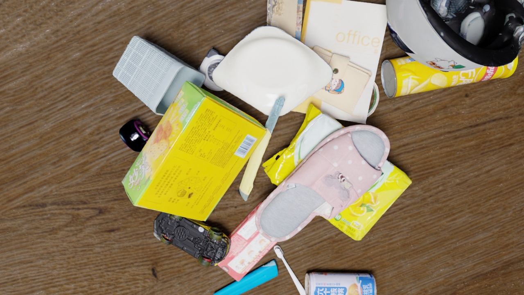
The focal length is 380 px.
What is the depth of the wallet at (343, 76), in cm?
66.2
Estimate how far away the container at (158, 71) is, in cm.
62.8
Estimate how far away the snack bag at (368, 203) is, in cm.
69.9
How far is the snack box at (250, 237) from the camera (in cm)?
74.4
